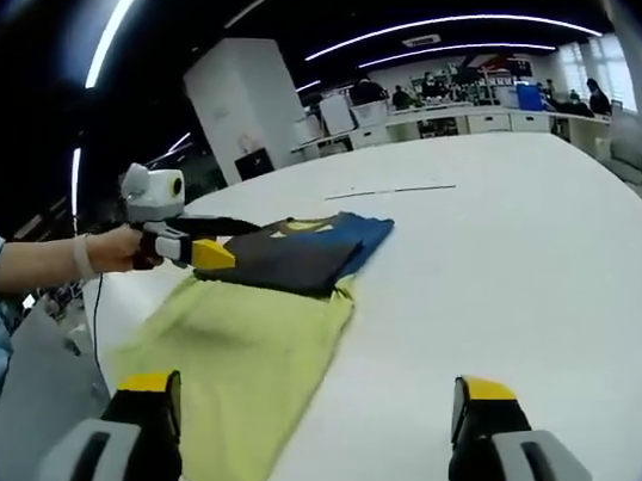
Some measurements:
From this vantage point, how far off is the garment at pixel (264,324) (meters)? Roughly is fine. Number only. 0.25
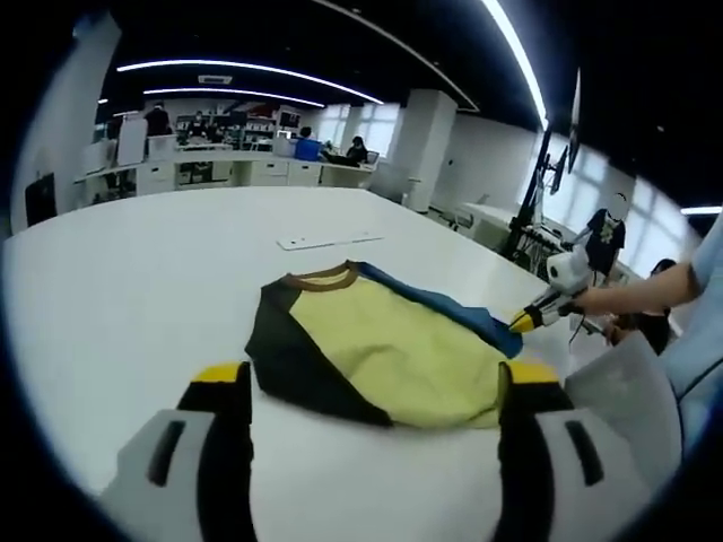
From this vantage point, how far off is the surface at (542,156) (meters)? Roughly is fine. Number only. 0.80
